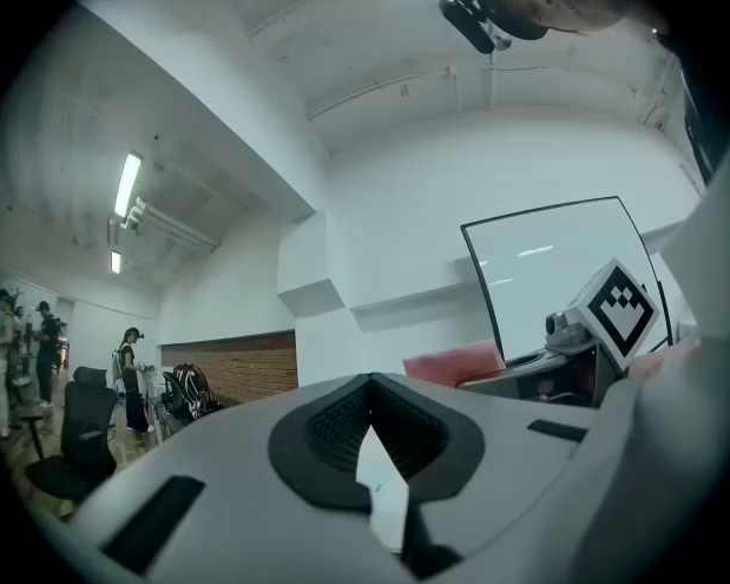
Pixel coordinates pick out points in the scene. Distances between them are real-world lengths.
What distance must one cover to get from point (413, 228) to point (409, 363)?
101.8 cm

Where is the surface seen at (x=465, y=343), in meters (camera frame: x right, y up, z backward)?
(0.575, -0.300, -0.921)

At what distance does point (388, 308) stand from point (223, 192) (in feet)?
8.104

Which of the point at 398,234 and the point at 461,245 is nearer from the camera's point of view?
the point at 461,245

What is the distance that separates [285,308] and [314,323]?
0.360 m

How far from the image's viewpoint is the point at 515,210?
0.830m

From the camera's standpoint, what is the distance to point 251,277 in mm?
1587

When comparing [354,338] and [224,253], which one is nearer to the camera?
[354,338]

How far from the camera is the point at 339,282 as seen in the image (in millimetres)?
1037

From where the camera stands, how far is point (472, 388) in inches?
5.39

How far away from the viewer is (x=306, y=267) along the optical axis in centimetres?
104.3

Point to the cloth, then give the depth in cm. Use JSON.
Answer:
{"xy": [451, 366], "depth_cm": 15.5}

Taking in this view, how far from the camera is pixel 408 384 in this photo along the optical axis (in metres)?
0.090

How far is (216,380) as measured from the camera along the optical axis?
167.3 cm

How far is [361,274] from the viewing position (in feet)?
3.598

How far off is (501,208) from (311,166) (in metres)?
1.394

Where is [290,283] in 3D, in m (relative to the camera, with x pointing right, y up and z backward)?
(-0.462, 0.051, -1.055)

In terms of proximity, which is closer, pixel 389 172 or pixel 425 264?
pixel 425 264
